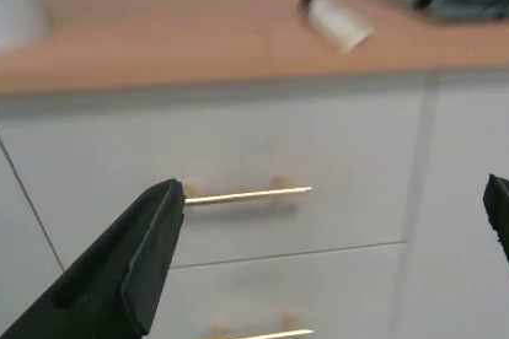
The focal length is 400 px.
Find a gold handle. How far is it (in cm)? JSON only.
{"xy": [293, 333], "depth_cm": 60.3}
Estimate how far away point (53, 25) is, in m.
0.451
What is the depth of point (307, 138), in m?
0.446
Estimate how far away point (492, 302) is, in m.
0.691
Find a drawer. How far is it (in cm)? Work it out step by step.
Location: (321, 133)
Opposite edges: (25, 186), (410, 163)
Size in the image = sqrt((410 - 25)^2 + (186 - 163)^2) = 386 px
True size: about 42.8 cm
Depth = focal length * true size / size in the image = 400 * 42.8 / 386 = 44.4 cm
